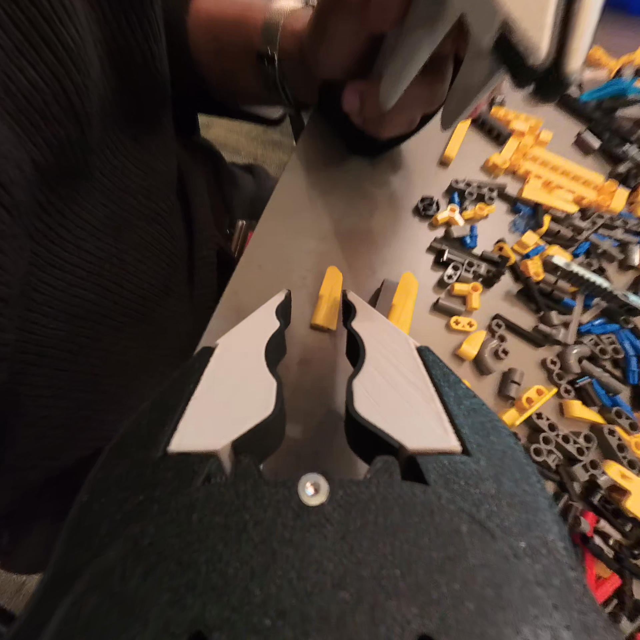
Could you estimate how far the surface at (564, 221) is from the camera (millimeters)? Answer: roughly 177 mm
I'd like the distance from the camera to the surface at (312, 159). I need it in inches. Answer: roughly 7.9 in
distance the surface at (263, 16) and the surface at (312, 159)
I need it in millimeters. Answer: roughly 96 mm
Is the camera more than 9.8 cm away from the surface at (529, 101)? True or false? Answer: true
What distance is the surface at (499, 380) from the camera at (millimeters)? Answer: roughly 152 mm
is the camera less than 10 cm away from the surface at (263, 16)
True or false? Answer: false
